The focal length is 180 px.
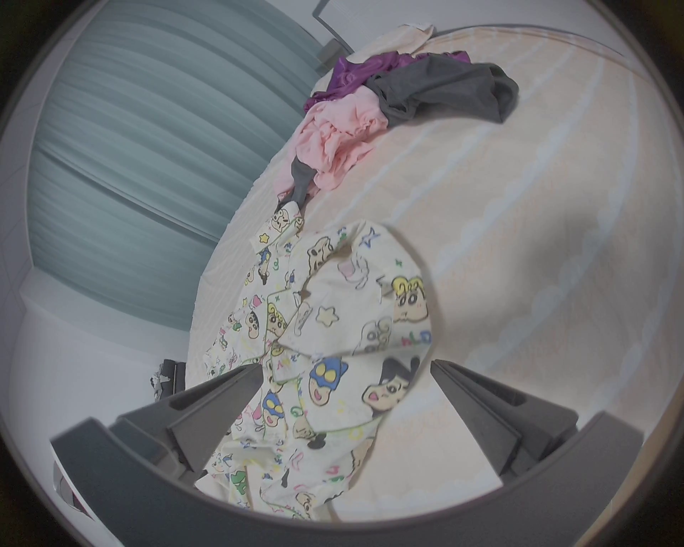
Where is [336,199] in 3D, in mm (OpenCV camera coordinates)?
(-8, -117, 280)

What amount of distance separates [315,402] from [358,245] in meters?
0.155

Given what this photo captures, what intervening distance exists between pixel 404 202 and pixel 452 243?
0.076 m

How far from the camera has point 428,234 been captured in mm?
156

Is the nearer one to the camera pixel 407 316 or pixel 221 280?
pixel 407 316

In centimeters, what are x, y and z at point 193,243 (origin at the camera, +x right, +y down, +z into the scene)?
(-132.0, -27.4, 136.5)

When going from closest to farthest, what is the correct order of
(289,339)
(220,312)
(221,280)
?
(289,339) → (220,312) → (221,280)

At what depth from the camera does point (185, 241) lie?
52.14 inches

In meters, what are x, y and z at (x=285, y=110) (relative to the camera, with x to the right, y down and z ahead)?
(-0.387, -1.148, 0.994)

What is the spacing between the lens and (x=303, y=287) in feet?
0.734

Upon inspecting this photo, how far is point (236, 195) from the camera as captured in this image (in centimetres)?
127.8

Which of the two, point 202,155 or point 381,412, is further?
point 202,155

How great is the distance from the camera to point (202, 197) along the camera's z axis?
1170mm

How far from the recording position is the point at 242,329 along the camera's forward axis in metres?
0.296

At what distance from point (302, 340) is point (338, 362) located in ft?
0.273

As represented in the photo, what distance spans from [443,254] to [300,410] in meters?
0.212

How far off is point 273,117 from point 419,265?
4.867 ft

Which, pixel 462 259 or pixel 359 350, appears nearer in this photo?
pixel 462 259

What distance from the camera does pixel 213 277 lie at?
817 millimetres

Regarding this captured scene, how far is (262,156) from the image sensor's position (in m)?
1.160

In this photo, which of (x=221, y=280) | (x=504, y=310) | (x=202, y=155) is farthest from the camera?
(x=202, y=155)

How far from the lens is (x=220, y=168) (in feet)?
3.607

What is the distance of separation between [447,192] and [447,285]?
94 millimetres
